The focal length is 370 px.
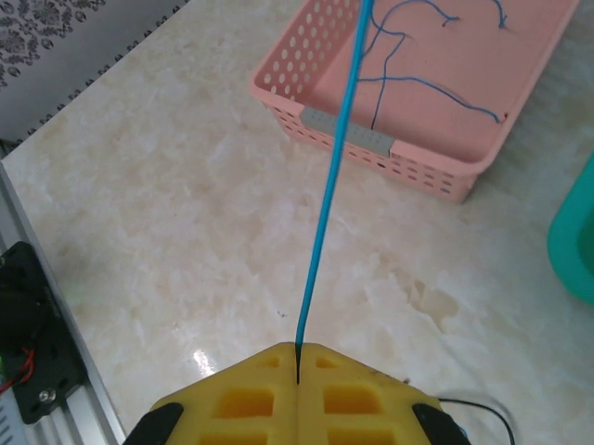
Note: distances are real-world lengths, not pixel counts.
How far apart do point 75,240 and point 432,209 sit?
38.9 centimetres

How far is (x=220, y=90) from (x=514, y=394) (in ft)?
1.376

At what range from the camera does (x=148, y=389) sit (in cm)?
33.3

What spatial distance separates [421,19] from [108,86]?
41.1 centimetres

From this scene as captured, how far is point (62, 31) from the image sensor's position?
502 mm

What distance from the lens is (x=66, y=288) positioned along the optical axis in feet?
1.302

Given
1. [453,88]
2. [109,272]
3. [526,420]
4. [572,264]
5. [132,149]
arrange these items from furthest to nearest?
[132,149]
[109,272]
[453,88]
[526,420]
[572,264]

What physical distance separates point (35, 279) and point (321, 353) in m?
0.430

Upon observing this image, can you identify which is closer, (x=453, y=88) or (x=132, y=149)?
(x=453, y=88)

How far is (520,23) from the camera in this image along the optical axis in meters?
0.358

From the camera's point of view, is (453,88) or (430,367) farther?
(453,88)

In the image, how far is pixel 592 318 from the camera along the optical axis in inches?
10.36

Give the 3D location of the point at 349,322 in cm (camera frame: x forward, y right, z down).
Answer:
(30.7, 4.4, 8.1)

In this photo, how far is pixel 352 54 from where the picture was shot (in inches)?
15.74

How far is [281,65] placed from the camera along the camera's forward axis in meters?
0.340

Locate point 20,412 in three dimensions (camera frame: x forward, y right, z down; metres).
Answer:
(0.348, -0.266, 0.179)

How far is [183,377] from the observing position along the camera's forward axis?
32.8 cm

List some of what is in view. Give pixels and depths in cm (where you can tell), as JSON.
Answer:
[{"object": "taut blue strand", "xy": [329, 189]}, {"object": "grey label strip", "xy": [349, 131], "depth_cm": 27.5}]
